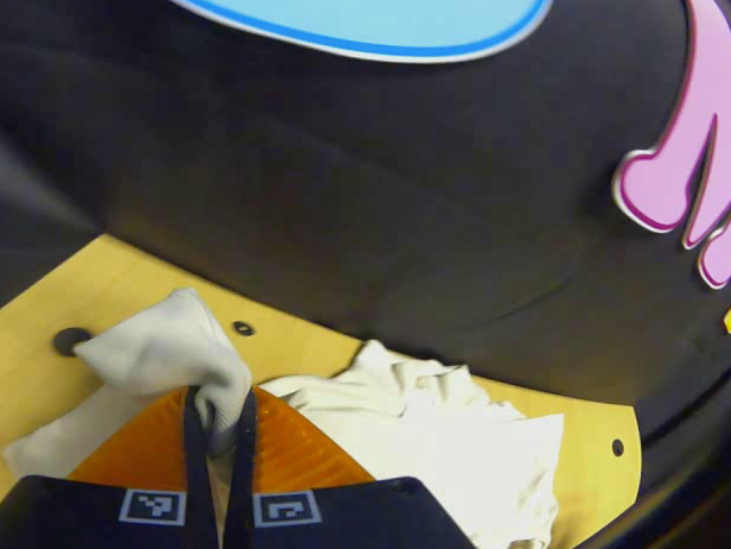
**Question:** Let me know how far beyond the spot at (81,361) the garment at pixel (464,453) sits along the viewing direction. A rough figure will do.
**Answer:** 123 mm

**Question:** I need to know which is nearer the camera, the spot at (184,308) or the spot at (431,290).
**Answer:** the spot at (184,308)

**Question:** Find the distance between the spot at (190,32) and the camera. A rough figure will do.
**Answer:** 180 mm

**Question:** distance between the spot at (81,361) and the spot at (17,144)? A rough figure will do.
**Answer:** 284 mm

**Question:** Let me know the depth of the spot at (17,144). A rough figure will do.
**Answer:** 255 mm

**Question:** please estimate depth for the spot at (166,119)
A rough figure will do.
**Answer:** 239 mm

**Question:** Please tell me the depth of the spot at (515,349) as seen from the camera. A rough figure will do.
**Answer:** 446 mm

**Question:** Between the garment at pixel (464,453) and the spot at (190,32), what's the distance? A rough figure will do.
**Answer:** 535 mm

